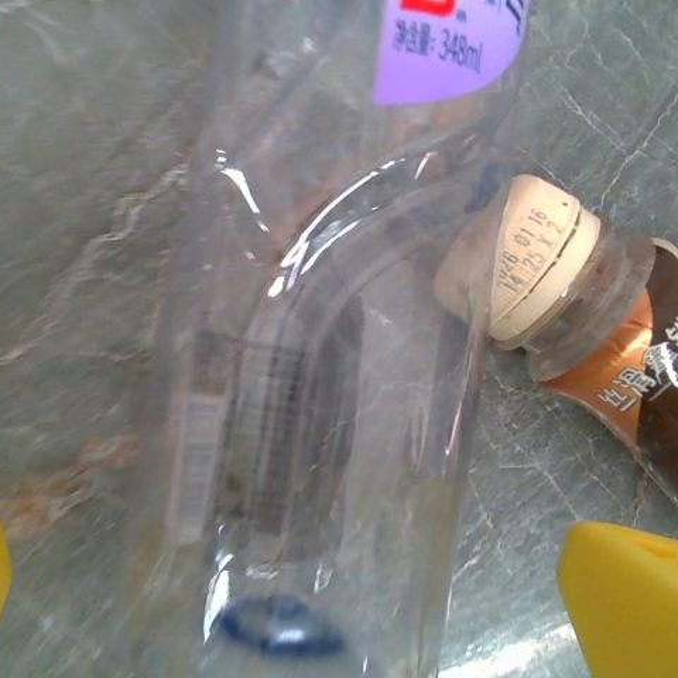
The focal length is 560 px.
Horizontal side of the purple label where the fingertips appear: left
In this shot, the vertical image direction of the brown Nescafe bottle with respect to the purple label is down.
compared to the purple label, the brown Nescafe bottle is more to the right in this shot.
